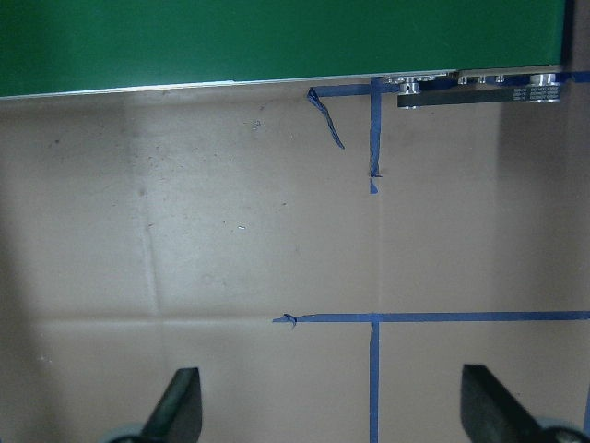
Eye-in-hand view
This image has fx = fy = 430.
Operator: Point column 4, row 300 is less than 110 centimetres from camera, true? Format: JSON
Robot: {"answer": true}
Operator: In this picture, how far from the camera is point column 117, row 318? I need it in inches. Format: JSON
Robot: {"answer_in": 19.5}
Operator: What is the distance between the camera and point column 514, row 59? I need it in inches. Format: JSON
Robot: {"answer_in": 12.9}
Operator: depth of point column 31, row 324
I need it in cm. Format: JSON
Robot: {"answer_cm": 50.8}
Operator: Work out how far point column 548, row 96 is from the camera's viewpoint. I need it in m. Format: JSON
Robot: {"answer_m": 0.333}
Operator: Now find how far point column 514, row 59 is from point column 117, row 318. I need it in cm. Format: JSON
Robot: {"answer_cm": 47.5}
